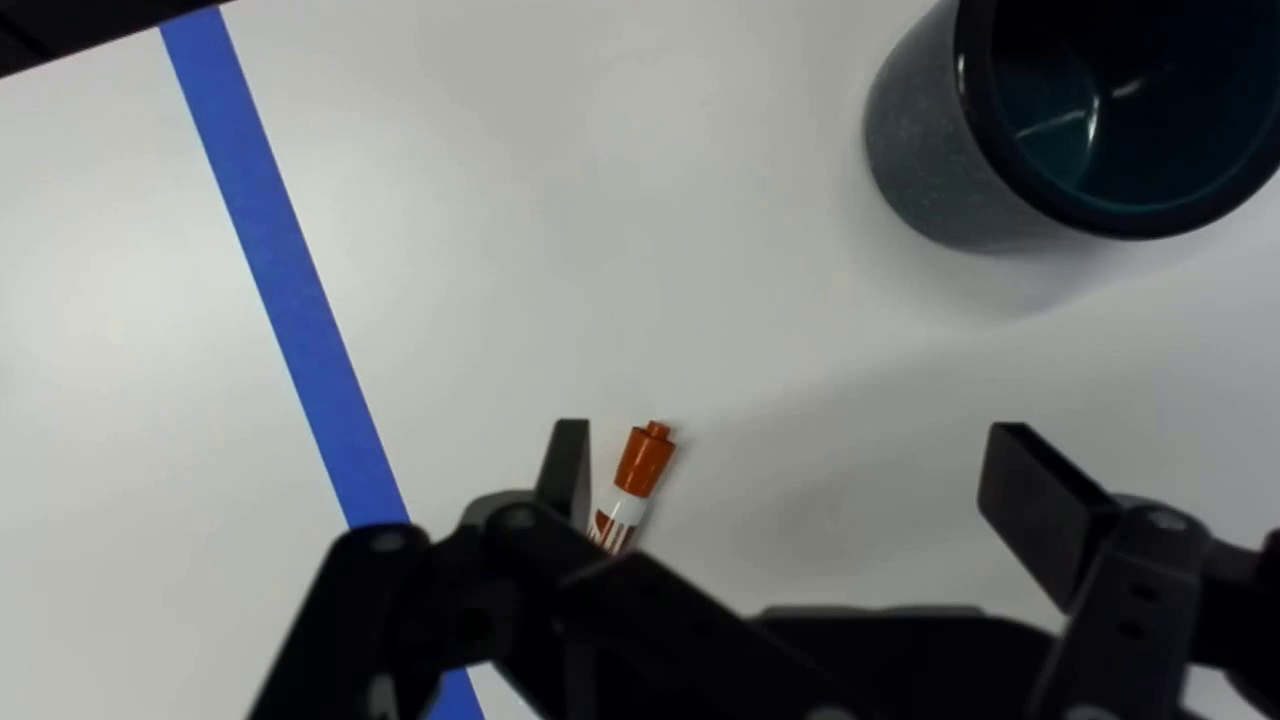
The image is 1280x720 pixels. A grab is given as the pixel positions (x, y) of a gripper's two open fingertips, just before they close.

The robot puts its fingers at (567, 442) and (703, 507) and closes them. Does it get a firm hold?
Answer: Yes

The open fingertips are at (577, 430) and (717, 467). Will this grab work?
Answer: Yes

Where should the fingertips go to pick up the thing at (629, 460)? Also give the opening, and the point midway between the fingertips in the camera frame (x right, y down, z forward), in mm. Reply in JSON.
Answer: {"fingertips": [[589, 457], [683, 494]], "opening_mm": 40, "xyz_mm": [-3, 45, 288]}

